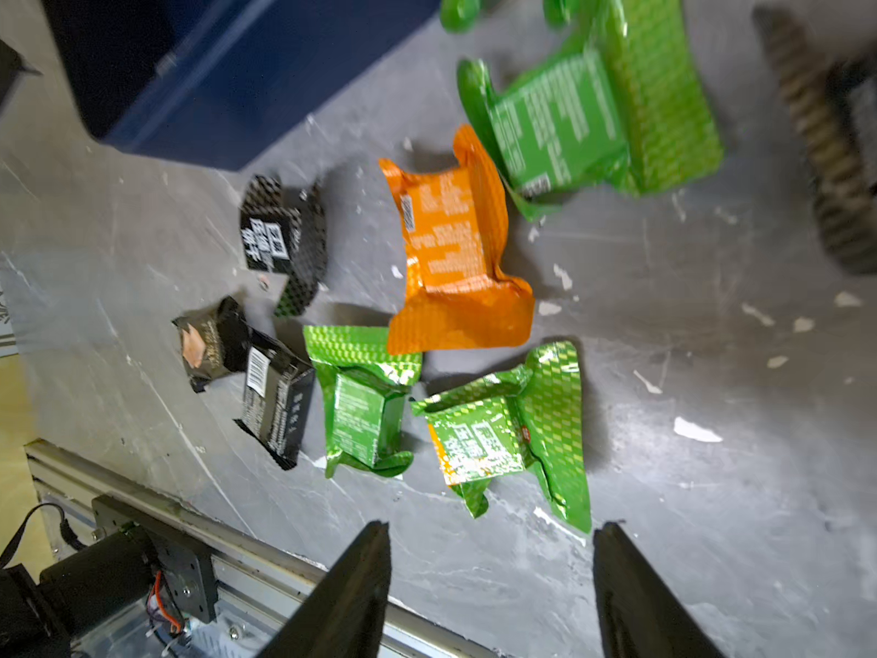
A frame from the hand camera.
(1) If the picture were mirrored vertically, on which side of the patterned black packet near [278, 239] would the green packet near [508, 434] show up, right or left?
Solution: Right
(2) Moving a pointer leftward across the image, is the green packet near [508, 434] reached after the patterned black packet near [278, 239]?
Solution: No
